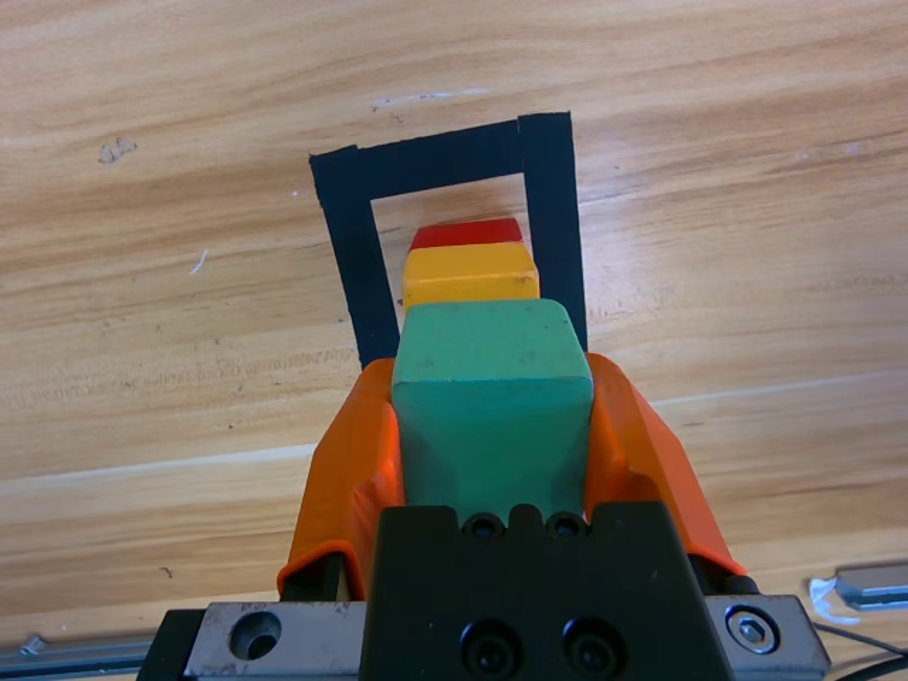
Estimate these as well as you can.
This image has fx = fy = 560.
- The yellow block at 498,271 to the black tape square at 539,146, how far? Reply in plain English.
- Close to 3.5 inches.
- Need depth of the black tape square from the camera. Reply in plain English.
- The depth is 8.5 inches.
